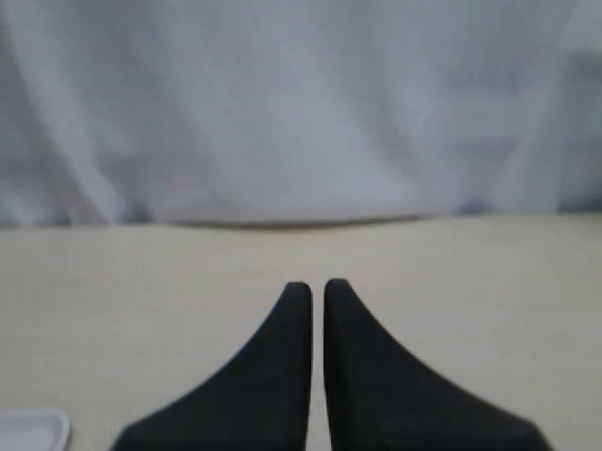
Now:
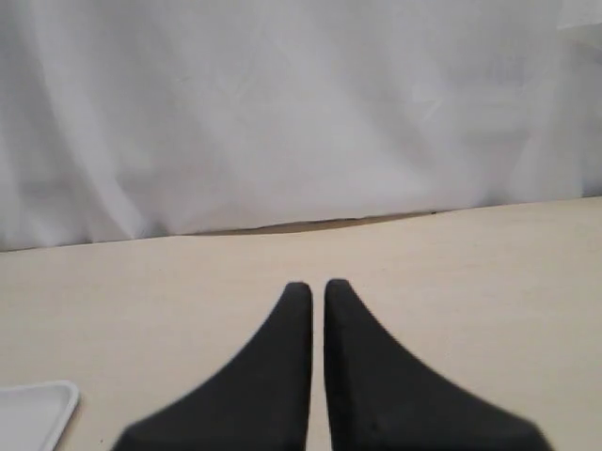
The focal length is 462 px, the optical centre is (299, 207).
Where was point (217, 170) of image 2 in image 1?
[203, 166]
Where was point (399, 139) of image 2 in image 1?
[390, 150]
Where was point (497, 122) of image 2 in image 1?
[488, 140]
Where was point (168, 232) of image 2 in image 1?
[150, 218]
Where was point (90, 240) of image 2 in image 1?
[68, 222]
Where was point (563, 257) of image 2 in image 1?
[535, 285]
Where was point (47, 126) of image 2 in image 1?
[21, 108]
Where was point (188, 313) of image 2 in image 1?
[172, 322]
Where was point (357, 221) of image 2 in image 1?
[341, 223]
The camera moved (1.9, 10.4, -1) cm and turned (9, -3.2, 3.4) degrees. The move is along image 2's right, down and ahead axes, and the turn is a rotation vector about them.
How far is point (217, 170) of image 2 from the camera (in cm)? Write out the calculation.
In image 1: (203, 166)
Lens distortion: small
With the camera's turn undone = (203, 166) rotated by (-9, 3.2, -3.4) degrees = (230, 244)
Parallax in y = 244 − 170 = 74 px
Pixels from centre = 244 − 207 = 37 px
Depth = (focal length × move down − pixels from centre × move ahead) / parallax = (462 × 10.4 − 37 × (-1)) / 74 = (4804.8 − (-37)) / 74 = 4841.8 / 74 = 65.4 cm
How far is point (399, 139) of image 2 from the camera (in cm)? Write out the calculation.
In image 1: (390, 150)
Lens distortion: small
With the camera's turn undone = (390, 150) rotated by (-9, 3.2, -3.4) degrees = (415, 217)
Parallax in y = 217 − 139 = 78 px
Pixels from centre = 217 − 207 = 10 px
Depth = (focal length × move down − pixels from centre × move ahead) / parallax = (462 × 10.4 − 10 × (-1)) / 78 = (4804.8 − (-10)) / 78 = 4814.8 / 78 = 61.7 cm
